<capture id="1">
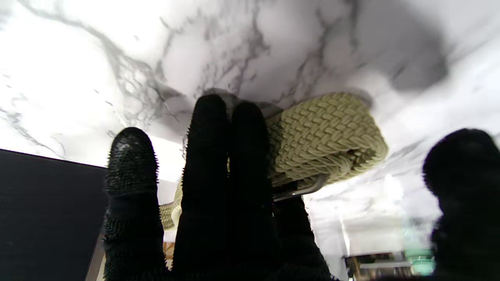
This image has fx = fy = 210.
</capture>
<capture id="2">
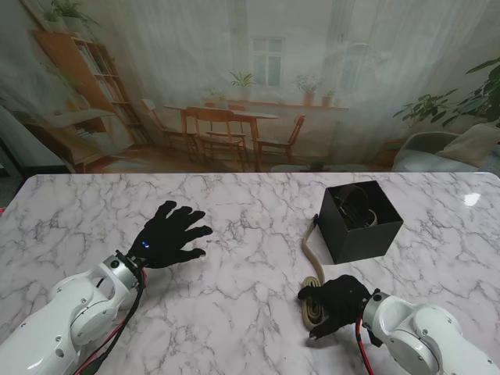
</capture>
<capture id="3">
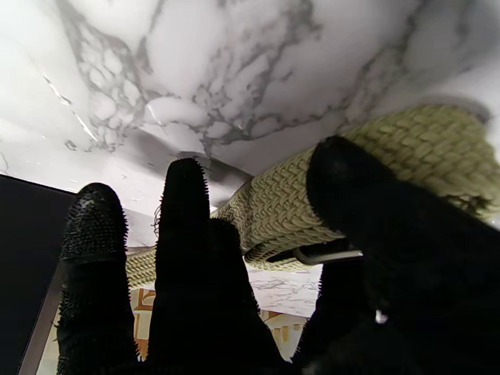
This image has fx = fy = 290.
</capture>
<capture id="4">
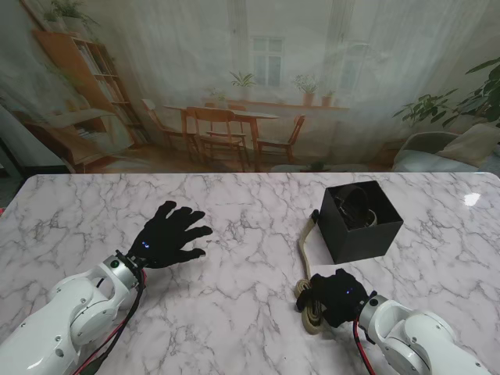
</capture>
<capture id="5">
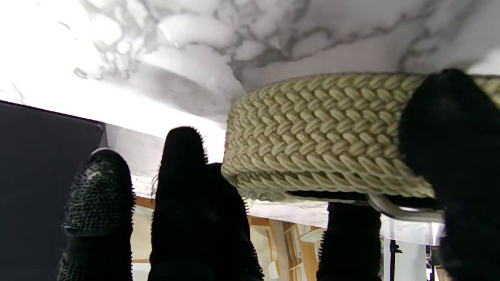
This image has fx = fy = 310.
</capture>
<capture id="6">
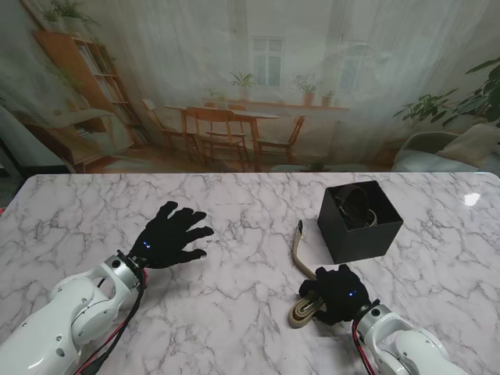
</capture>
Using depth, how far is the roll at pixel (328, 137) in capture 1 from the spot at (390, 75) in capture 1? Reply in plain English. The distance is about 4.2 centimetres.
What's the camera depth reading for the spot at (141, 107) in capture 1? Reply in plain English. Its depth is about 11.7 centimetres.
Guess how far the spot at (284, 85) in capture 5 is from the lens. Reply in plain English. It's 10.1 centimetres away.
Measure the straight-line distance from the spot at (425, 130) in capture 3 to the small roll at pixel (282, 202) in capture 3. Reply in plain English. It comes to 5.2 centimetres.
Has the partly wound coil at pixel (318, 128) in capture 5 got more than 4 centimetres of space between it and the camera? Yes.
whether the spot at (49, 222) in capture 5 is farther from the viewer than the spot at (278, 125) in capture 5 Yes.
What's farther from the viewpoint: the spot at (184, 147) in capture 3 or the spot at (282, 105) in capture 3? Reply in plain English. That's the spot at (184, 147) in capture 3.
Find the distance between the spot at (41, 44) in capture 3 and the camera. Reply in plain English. 8.1 centimetres, roughly.
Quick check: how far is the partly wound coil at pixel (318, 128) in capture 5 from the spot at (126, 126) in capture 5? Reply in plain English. roughly 12.2 centimetres
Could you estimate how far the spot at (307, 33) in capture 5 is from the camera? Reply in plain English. The camera is 8.4 centimetres from the spot at (307, 33) in capture 5.
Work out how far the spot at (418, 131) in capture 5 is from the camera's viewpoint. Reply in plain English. 7.4 centimetres.
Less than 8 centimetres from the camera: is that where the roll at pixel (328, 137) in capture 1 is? No.
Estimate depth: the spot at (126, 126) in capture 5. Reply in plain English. I'd estimate 17.3 centimetres.
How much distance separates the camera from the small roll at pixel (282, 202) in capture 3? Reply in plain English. 11.2 centimetres.
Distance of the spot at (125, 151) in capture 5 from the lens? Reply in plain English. Depth: 23.0 centimetres.
